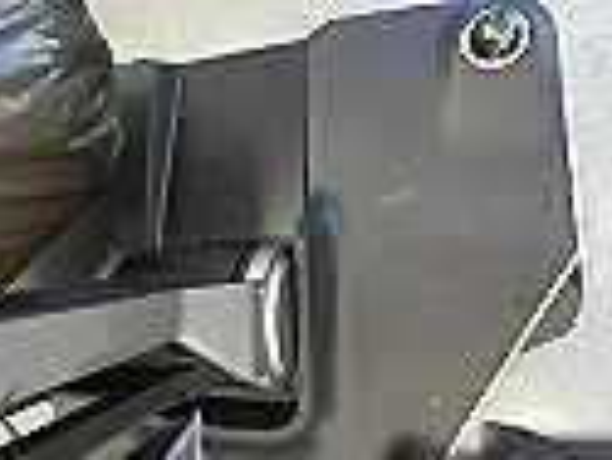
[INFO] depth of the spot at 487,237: 374 mm
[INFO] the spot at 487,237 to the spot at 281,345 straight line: 191 mm
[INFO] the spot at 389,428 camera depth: 362 mm
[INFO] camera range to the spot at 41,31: 291 mm
